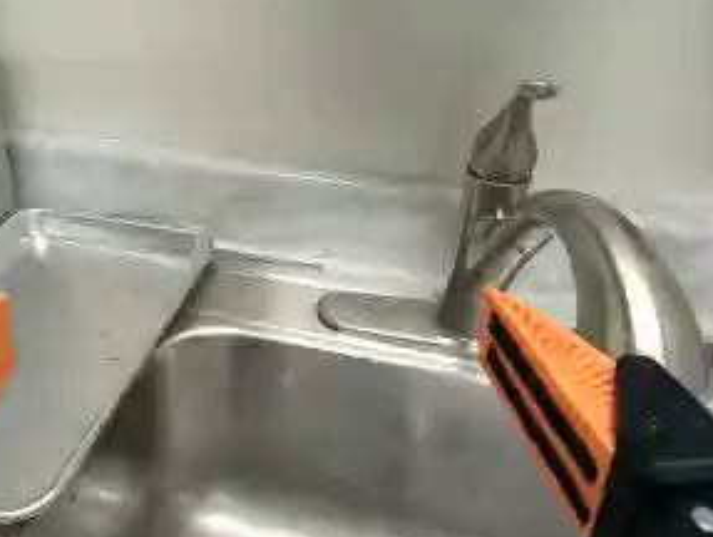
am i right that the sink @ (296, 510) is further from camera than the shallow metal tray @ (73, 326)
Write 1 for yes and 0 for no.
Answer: 1
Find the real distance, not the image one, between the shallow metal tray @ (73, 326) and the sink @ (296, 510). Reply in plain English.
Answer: Around 0.27 m, point to point.
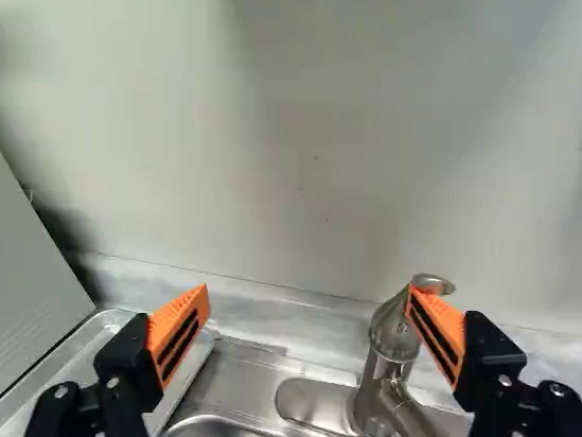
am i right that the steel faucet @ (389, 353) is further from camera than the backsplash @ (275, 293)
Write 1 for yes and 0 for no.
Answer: 0
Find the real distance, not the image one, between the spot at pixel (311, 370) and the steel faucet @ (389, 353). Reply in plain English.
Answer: Around 0.19 m, point to point.
